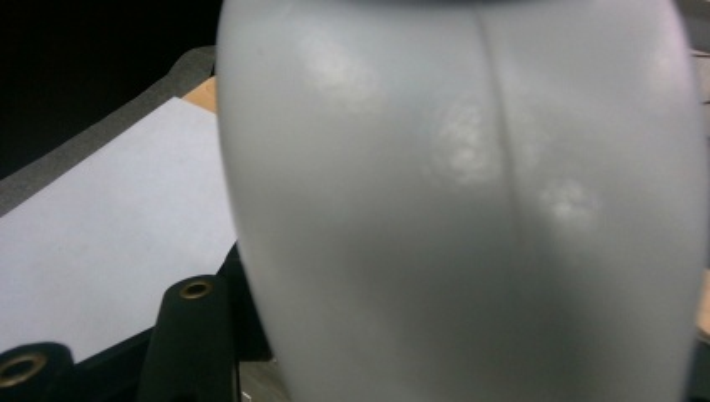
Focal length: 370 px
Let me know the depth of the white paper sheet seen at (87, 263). 28.9 centimetres.
